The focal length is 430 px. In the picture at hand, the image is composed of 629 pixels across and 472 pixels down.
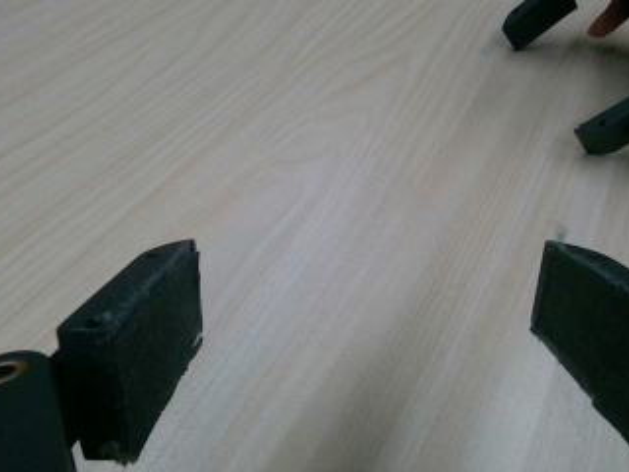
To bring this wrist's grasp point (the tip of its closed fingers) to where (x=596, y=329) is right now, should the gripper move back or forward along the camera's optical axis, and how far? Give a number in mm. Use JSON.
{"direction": "back", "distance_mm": 37}

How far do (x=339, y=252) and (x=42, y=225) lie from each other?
132 mm

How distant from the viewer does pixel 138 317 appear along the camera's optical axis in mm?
70

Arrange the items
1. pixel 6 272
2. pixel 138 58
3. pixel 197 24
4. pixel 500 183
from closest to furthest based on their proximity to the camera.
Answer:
1. pixel 6 272
2. pixel 500 183
3. pixel 138 58
4. pixel 197 24

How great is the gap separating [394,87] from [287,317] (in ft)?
0.506

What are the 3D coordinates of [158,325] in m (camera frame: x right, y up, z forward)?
(-0.027, -0.016, 0.076)

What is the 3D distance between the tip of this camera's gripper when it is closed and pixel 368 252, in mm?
69

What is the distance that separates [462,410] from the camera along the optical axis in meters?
0.145

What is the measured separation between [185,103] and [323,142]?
3.27 inches

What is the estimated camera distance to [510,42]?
0.274 metres

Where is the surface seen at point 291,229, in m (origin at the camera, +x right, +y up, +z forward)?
(-0.010, 0.003, 0.189)

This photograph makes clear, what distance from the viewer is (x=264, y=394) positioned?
149 mm

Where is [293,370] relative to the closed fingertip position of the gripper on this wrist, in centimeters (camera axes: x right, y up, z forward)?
(-2.1, -4.1, 4.1)

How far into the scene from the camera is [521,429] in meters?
0.141

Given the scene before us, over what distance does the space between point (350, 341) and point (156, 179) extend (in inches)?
4.76

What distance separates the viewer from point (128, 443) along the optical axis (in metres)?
0.068

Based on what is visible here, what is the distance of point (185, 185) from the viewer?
20.4cm

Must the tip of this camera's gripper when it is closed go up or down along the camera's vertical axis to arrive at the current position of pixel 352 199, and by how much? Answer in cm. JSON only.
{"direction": "up", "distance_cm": 2.4}

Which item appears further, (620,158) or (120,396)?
(620,158)

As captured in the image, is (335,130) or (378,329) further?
(335,130)

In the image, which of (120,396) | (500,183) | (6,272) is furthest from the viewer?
(500,183)

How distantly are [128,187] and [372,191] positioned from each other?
115 mm

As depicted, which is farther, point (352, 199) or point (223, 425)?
point (352, 199)

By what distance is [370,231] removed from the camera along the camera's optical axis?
0.617 ft

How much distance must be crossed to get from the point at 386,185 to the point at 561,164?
0.092 m

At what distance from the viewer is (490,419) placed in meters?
0.143

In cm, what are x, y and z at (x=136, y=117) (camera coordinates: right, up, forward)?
(-9.6, 6.4, 23.4)
